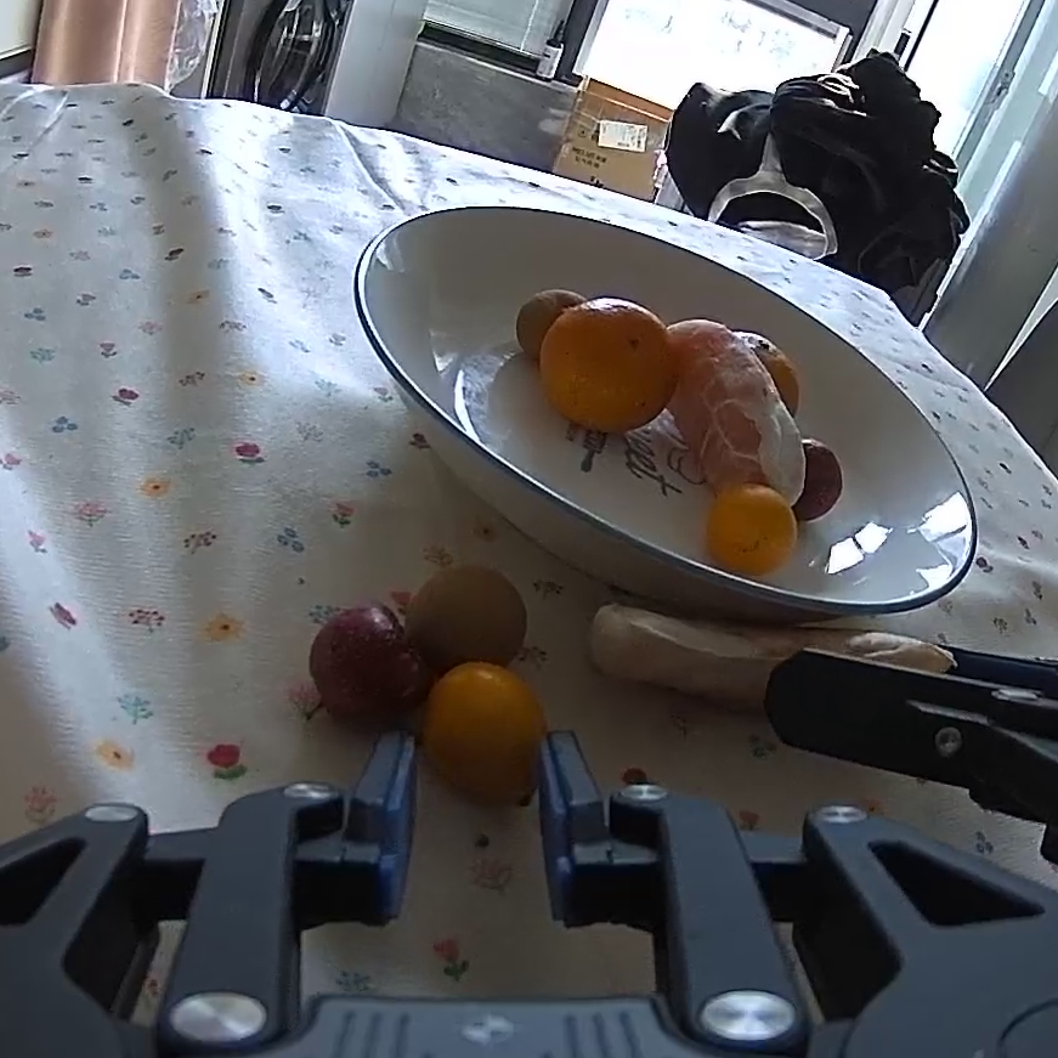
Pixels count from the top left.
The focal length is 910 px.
**Question:** Any idea how wide the small orange fruit at pixel 604,355 is, in centimeters? Digits only.
**Answer:** 4.1

